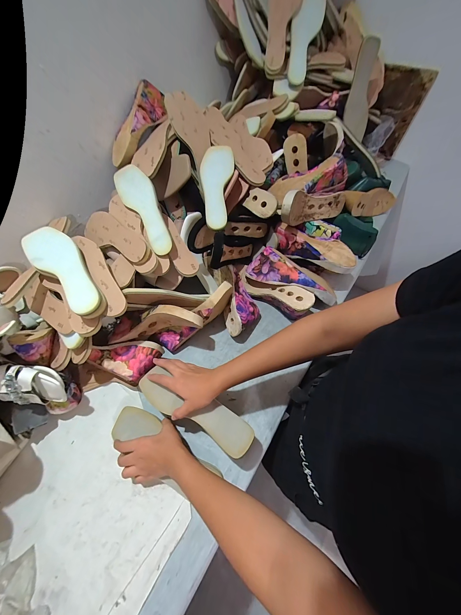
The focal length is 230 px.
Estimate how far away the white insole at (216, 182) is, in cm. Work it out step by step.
Opposite edges: (221, 145), (209, 228)
Real span ≈ 20.4 cm
Span in pixels = √((221 - 209)² + (228 - 145)²) = 84 px
Depth = focal length × real span / span in pixels = 230 × 20.4 / 84 = 55.9 cm
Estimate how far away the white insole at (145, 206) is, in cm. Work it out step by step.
Opposite edges: (124, 166), (168, 254)
Real span ≈ 22.4 cm
Span in pixels = √((168 - 124)² + (254 - 166)²) = 98 px
Depth = focal length × real span / span in pixels = 230 × 22.4 / 98 = 52.6 cm
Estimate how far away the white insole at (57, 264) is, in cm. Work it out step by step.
Opposite edges: (31, 232), (98, 307)
Real span ≈ 19.3 cm
Span in pixels = √((98 - 31)² + (307 - 232)²) = 101 px
Depth = focal length × real span / span in pixels = 230 × 19.3 / 101 = 44.0 cm
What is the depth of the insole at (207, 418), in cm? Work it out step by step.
Opposite edges: (143, 377), (250, 446)
Real span ≈ 24.2 cm
Span in pixels = √((250 - 143)² + (446 - 377)²) = 127 px
Depth = focal length × real span / span in pixels = 230 × 24.2 / 127 = 43.8 cm
